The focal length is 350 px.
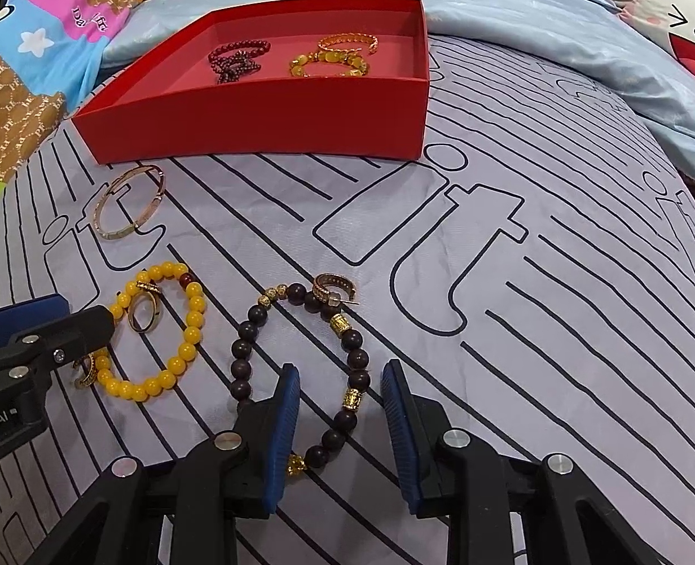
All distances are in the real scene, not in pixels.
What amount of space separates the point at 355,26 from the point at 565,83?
0.23 meters

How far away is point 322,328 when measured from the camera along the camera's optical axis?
138 mm

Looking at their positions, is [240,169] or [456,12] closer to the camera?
[240,169]

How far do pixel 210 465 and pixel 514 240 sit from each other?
15.5 cm

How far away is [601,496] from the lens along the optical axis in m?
0.05

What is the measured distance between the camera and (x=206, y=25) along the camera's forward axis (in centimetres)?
29.4

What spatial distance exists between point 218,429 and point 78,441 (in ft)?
0.25

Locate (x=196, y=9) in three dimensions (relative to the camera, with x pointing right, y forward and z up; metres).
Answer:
(-0.208, 0.344, 0.385)

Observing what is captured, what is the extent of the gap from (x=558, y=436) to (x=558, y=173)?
0.15m

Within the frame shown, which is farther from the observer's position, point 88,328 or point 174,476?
point 88,328

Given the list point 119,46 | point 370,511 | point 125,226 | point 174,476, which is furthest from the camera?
point 119,46

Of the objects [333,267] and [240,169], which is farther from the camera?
[240,169]

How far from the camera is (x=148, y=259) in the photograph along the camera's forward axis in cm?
16.1

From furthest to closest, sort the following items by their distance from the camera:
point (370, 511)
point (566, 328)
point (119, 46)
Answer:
point (119, 46) > point (566, 328) > point (370, 511)

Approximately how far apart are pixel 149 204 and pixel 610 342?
0.26 m

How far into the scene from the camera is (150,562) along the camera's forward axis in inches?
1.93

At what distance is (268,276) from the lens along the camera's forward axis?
0.15 metres

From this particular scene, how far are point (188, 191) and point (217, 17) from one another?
28.6 centimetres

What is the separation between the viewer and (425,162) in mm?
186

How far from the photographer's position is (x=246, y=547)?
0.306ft

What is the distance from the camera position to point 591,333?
5.02 inches

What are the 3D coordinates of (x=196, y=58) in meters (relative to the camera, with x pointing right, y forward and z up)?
(-0.162, 0.297, 0.245)

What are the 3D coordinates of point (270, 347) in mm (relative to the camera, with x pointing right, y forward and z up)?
(-30, 135, -26)
